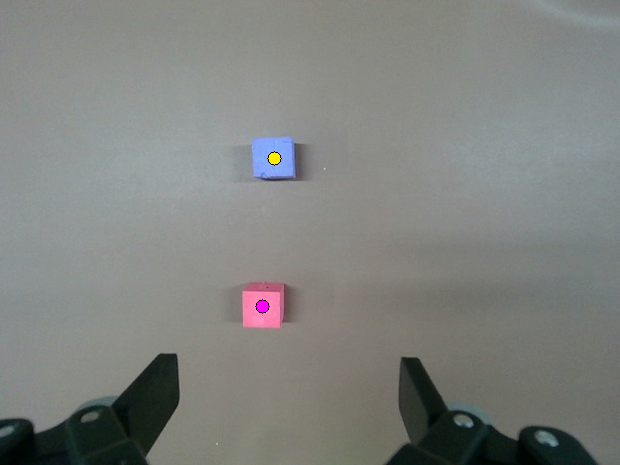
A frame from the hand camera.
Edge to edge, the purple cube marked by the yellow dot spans 64 millimeters.
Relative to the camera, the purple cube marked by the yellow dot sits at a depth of 569 millimeters.
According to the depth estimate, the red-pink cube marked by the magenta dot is 593 millimeters from the camera.
